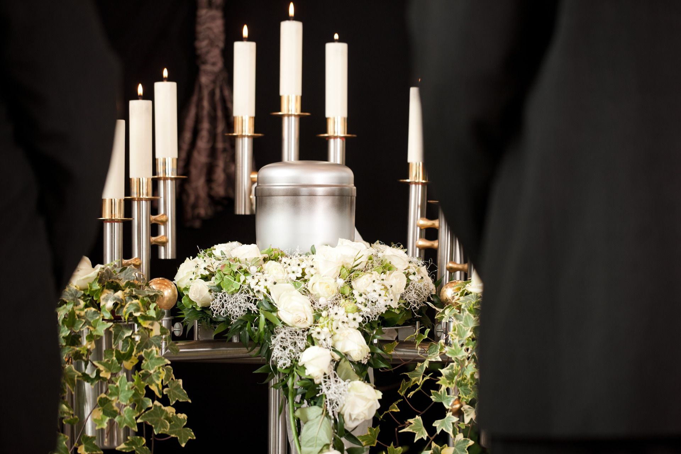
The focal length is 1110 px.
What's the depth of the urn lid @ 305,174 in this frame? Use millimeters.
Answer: It's 2078 mm away.
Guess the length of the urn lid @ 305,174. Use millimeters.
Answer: Looks like 180 mm.
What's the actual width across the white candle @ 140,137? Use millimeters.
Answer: The white candle @ 140,137: about 42 mm.
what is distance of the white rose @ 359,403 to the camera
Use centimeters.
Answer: The depth is 178.7 cm.
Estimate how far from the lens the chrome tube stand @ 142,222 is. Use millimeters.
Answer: 2319 mm or so.
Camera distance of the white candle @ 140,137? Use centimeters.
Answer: It's about 226.0 cm away.
